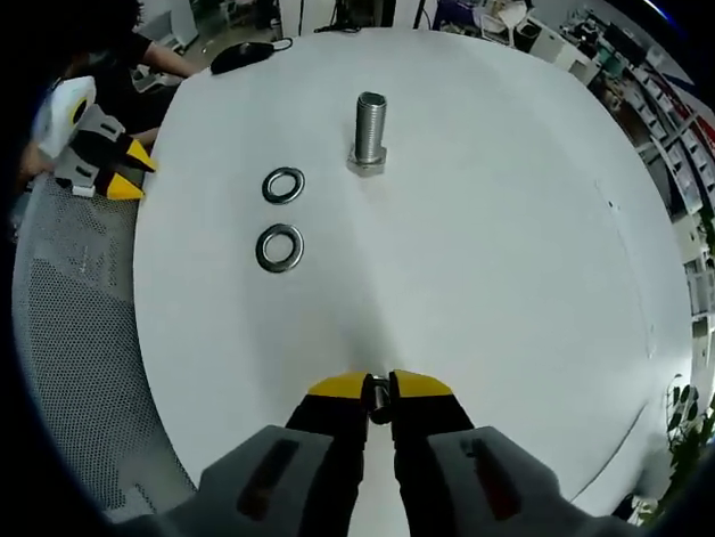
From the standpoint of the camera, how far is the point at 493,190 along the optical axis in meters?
0.18

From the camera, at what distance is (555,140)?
0.705 ft

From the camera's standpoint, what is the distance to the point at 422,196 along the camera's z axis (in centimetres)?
17.7

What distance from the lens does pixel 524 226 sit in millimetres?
173

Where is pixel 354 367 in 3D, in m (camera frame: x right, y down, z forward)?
(-0.002, 0.063, 0.143)

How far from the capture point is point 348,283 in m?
0.16

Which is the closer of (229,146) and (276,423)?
(276,423)

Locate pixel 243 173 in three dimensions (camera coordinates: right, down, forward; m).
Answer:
(-0.102, -0.082, 0.183)

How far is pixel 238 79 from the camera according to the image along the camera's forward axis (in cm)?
23.7

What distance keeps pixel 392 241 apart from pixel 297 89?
220 mm

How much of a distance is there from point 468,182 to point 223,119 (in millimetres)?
273

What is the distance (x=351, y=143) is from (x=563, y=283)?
0.757 ft

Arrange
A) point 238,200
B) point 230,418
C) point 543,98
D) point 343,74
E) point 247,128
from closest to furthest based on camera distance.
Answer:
point 230,418, point 238,200, point 247,128, point 343,74, point 543,98

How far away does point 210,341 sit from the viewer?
146 mm

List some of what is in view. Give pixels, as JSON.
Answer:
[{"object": "washer", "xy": [379, 397]}]

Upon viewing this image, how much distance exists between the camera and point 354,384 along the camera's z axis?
0.10 meters

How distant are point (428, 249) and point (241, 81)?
33.8cm

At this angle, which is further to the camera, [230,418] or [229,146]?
[229,146]
